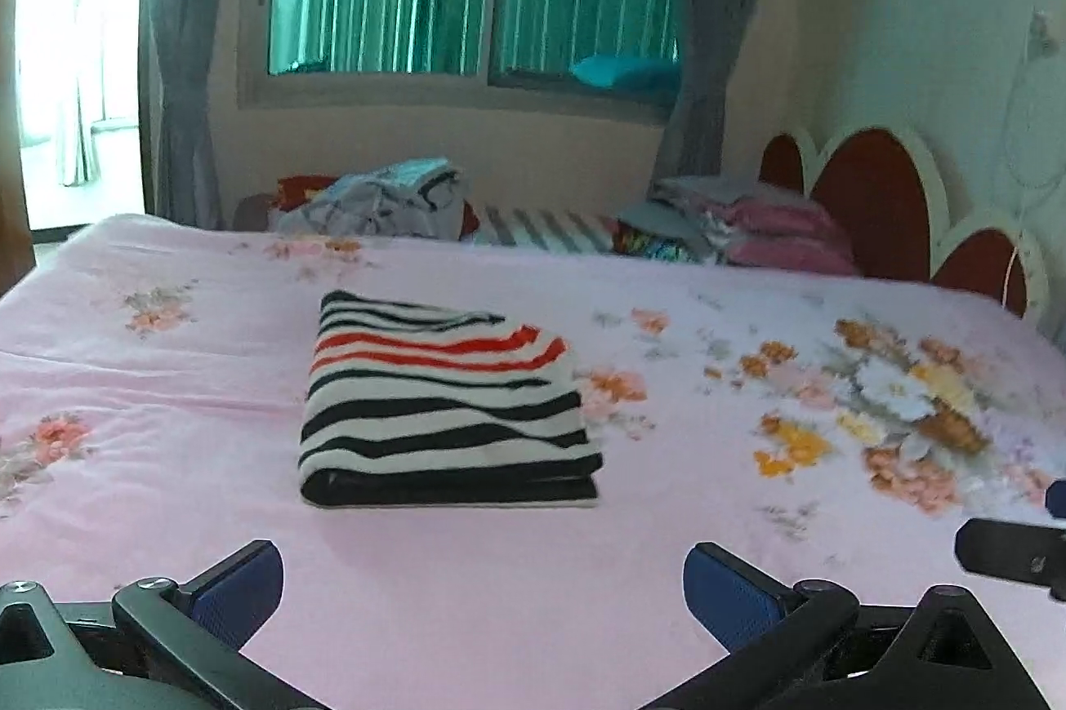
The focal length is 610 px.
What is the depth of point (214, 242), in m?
0.804
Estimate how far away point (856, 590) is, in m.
0.390
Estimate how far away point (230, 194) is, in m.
2.017
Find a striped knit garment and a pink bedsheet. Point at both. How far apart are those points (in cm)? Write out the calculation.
Striped knit garment: at (429, 405), depth ~ 46.0 cm
Pink bedsheet: at (107, 434), depth ~ 44.0 cm
Difference across the image ~ 27.5 cm
Depth difference = 46.0 - 44.0 = 2.0 cm
Distance = sqrt(difference across the image**2 + depth difference**2) = sqrt(27.5**2 + 2.0**2) = 27.6 cm
